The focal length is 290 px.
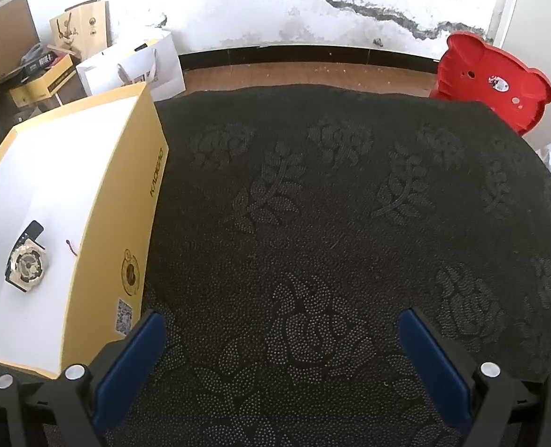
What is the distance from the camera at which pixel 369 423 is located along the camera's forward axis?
0.185 m

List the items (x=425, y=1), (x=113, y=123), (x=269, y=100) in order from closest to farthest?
(x=113, y=123) → (x=269, y=100) → (x=425, y=1)

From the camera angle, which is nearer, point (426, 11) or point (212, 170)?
point (212, 170)

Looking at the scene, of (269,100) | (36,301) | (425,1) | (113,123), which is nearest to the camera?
(36,301)

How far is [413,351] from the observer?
9.3 centimetres

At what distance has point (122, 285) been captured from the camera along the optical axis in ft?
0.688

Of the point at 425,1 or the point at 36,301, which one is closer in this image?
the point at 36,301

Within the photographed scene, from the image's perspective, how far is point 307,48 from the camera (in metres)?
1.378

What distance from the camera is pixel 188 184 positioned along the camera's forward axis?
331mm

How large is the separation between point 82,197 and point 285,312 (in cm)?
29.7

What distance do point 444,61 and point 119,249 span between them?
0.851 metres

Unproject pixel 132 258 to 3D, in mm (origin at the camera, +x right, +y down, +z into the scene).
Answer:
(-129, 31, 238)

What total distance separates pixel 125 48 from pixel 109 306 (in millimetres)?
1281

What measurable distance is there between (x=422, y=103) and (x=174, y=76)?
3.800 ft

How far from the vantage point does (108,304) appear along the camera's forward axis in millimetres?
182

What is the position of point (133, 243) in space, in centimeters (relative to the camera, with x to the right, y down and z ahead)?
(-13.1, 1.8, 24.2)

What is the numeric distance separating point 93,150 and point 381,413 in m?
0.462

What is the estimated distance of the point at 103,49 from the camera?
3.688ft

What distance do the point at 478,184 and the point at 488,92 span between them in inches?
18.25

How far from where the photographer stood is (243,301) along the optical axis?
25.2cm

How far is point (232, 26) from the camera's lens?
125.6 cm

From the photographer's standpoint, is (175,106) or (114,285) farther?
(175,106)

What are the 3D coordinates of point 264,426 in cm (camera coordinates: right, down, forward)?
(-0.9, 16.1, 18.9)
